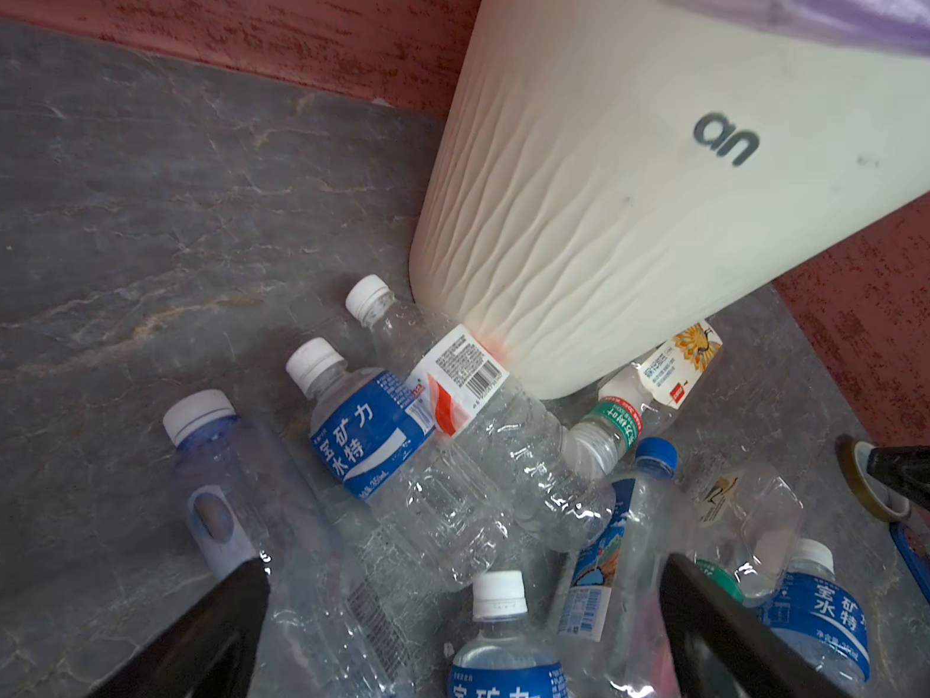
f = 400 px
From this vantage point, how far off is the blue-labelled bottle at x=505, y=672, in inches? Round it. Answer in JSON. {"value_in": 8}
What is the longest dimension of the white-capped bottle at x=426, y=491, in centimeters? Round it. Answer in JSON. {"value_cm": 16}
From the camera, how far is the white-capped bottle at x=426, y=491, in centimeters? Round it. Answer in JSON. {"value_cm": 22}
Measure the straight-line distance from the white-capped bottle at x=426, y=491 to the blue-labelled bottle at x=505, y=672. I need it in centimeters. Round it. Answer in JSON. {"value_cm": 9}
